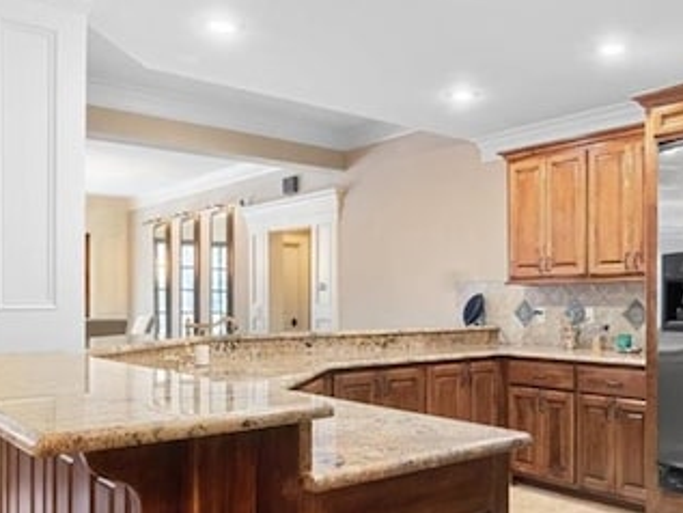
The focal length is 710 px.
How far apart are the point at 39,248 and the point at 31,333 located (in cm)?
32

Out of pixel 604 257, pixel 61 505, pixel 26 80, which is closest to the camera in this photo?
pixel 61 505

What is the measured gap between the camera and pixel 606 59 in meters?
3.92

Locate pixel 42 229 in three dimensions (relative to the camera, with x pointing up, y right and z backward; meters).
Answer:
(0.09, -1.11, -2.86)

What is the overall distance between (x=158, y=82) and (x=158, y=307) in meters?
5.01

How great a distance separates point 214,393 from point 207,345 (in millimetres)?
2509

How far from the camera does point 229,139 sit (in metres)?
6.32

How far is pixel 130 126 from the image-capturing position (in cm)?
573

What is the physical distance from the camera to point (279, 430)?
4.29ft

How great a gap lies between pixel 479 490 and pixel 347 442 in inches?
12.1

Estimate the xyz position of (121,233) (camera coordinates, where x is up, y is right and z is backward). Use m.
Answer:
(0.31, -3.29, -11.43)

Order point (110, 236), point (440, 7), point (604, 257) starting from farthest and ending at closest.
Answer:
1. point (110, 236)
2. point (604, 257)
3. point (440, 7)

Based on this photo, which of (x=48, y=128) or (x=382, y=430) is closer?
(x=382, y=430)

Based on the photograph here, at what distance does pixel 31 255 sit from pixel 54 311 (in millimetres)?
224

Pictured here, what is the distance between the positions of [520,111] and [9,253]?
3464mm

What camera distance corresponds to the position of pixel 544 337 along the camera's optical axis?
17.3 ft

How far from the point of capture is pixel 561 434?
4326 mm

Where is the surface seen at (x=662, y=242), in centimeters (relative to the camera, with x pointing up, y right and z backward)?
(7, 167, -350)

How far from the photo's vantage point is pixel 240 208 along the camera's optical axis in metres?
8.47

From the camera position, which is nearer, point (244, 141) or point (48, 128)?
point (48, 128)

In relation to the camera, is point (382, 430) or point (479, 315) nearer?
point (382, 430)

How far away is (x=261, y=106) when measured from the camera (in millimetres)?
6225

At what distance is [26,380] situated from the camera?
172 centimetres
